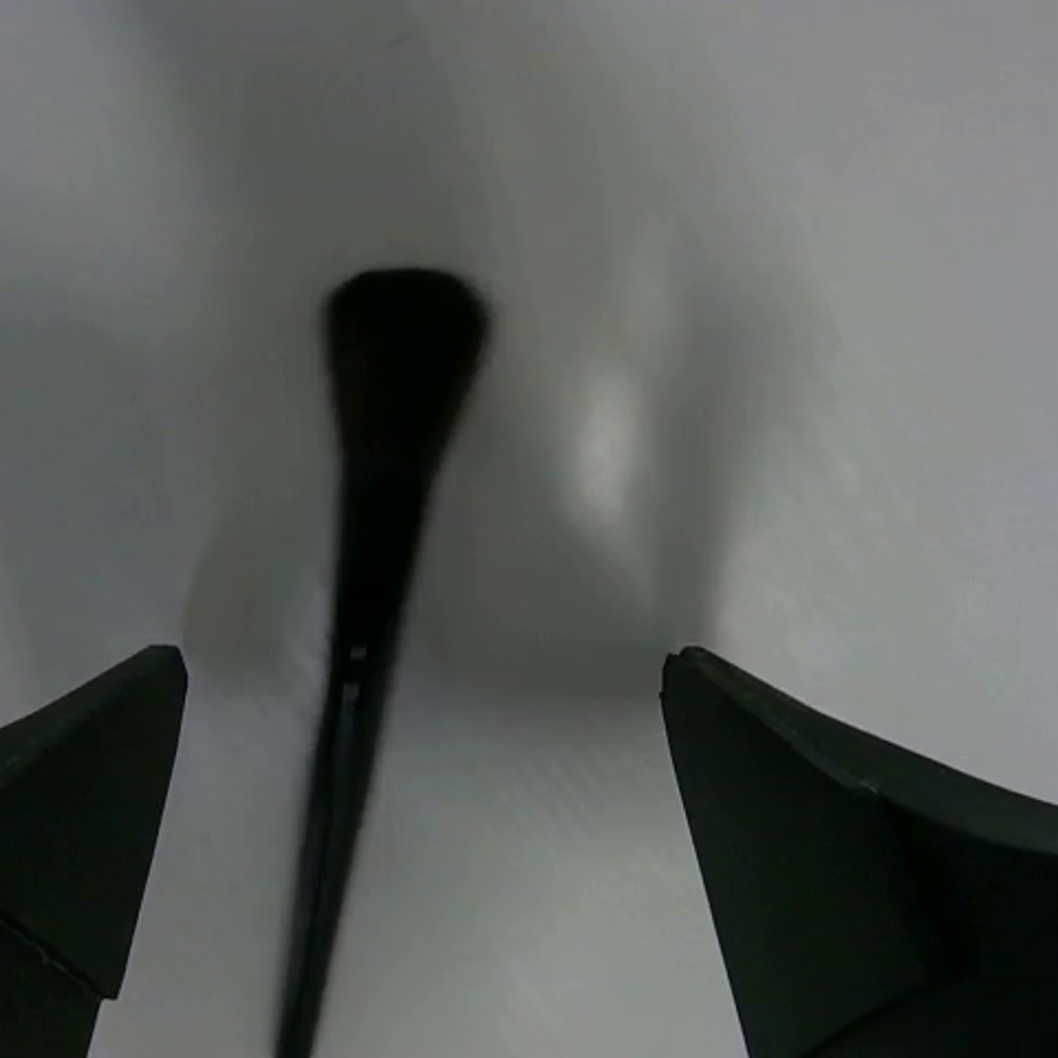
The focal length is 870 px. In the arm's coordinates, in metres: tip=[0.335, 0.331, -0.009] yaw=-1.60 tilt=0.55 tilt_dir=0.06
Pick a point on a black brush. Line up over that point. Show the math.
Black brush: pixel (404, 329)
Where the gripper would land: (423, 646)
Offset right in the picture: about -0.003 m
Offset up in the picture: about 0.056 m
Picture right, in the arm's axes = (cos(yaw), sin(yaw)) = (cos(-1.60), sin(-1.60)) = (-0.029, -1.000)
Picture up, in the arm's axes = (-sin(yaw), cos(yaw)) = (1.000, -0.029)
Move = offset right * picture right + offset up * picture up = -0.003 * (-0.029, -1.000) + 0.056 * (1.000, -0.029) = (0.056, 0.001) m
Goal = tip + move = (0.335, 0.331) + (0.056, 0.001) = (0.391, 0.332) m
Length of the move = sqrt(0.056^2 + 0.001^2) = 0.056 m
Lined up before the move (within 0.02 m)? 0.056 >= 0.02, so no
